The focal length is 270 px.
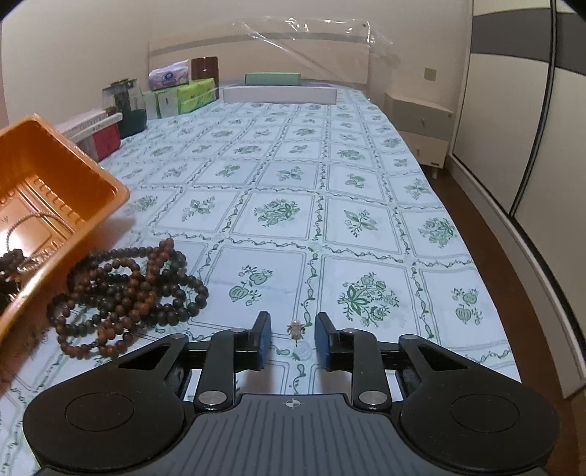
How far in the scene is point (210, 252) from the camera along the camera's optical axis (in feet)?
0.751

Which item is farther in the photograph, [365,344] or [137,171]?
[137,171]

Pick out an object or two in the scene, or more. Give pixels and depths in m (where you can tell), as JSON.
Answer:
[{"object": "small pale charm", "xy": [296, 329], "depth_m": 0.170}, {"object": "tray", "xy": [55, 154]}, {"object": "nightstand", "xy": [418, 124], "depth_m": 1.388}, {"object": "patterned cloth", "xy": [278, 212], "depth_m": 0.278}]

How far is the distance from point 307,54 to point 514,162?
4.477 ft

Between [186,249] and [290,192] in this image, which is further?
[290,192]

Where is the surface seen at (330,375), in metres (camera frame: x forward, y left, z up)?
(0.145, -0.023, -0.071)

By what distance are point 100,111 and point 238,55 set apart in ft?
4.676

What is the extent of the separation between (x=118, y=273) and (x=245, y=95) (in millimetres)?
748

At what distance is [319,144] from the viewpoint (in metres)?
0.450

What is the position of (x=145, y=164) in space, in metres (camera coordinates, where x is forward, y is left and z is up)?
(0.405, 0.251, 0.151)

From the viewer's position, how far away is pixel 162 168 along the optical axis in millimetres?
382

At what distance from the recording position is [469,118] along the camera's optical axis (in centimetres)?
136.3

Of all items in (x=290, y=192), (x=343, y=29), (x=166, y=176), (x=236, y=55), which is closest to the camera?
(x=290, y=192)

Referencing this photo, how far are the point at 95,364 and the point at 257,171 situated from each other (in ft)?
0.985

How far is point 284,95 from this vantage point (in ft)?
2.468

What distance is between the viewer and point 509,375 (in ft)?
0.416

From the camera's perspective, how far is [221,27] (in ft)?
4.423

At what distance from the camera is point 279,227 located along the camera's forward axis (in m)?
0.258
